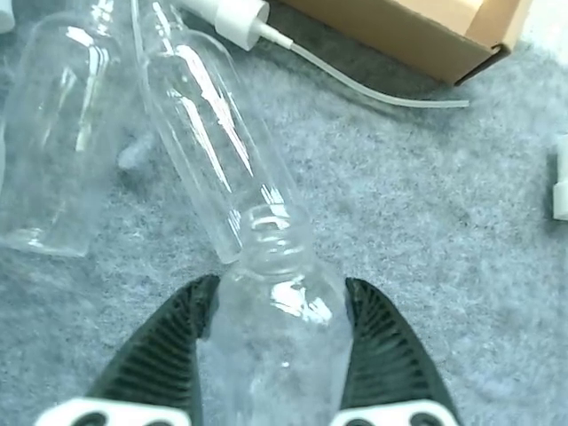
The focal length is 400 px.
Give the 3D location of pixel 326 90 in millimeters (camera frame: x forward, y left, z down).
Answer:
(198, -16, -61)

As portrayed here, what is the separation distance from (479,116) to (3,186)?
228 millimetres

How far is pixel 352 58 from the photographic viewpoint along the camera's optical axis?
20.1cm

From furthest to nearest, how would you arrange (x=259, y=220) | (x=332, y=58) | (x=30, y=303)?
(x=332, y=58), (x=30, y=303), (x=259, y=220)

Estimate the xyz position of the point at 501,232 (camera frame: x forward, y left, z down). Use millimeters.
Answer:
(201, -104, 9)

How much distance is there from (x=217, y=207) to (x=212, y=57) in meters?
0.061

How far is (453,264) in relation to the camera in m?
0.197

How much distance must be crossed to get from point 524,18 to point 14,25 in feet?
0.742

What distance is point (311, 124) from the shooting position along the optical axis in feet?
0.640

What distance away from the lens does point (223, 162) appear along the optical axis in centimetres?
15.7

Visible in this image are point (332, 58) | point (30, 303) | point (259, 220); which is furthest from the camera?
point (332, 58)

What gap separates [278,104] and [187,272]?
0.296 ft

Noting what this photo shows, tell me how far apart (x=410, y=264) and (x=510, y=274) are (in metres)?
0.052

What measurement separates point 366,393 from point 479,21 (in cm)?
19.0

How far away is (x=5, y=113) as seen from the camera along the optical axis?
177 mm

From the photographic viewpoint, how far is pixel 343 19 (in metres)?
0.190

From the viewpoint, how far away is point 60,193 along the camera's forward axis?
17.8cm

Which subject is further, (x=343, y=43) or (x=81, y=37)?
(x=343, y=43)

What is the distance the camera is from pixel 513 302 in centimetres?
19.9

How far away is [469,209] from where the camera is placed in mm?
201

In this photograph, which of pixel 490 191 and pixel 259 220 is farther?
pixel 490 191

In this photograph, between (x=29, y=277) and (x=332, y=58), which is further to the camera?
(x=332, y=58)

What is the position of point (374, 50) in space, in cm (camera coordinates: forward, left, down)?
(20.3, -4.1, -8.3)
